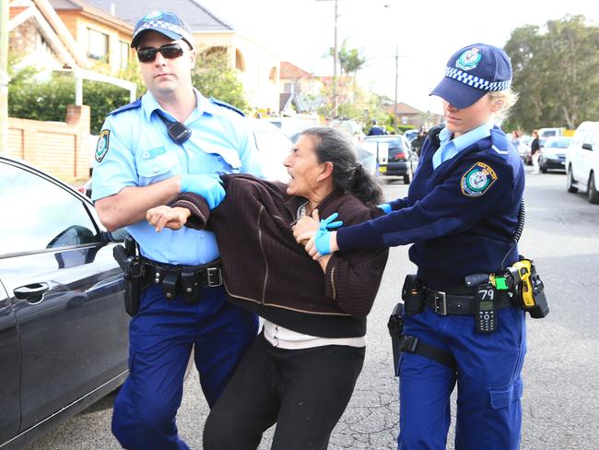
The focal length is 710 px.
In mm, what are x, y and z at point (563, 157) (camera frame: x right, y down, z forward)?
(10825, -2777, 29047)

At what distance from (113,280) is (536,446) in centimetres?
245

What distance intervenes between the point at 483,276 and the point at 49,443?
2.57 m

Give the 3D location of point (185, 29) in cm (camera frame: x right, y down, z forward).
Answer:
(-50, -85, 308)

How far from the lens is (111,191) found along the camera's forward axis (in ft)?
9.36

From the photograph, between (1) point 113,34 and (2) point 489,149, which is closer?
(2) point 489,149

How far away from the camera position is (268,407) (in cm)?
273

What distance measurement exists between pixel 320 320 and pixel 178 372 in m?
0.65

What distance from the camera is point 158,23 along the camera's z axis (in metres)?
2.95

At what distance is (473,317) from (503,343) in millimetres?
147

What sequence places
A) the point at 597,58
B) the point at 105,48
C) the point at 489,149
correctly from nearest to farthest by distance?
1. the point at 489,149
2. the point at 105,48
3. the point at 597,58

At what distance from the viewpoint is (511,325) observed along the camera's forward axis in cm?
271

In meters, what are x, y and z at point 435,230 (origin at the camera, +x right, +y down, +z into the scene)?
(0.50, 0.02, 2.58)

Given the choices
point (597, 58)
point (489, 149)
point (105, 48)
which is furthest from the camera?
point (597, 58)

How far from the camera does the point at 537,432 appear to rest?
4.04m

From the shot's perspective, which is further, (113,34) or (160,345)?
(113,34)

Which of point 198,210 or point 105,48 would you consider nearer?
point 198,210

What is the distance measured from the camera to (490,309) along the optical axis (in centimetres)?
266

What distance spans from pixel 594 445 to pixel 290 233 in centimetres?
229

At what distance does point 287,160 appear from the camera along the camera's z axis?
113 inches

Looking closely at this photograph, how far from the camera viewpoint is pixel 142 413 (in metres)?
2.78

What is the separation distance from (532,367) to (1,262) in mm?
3740

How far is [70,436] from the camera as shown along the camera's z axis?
395cm
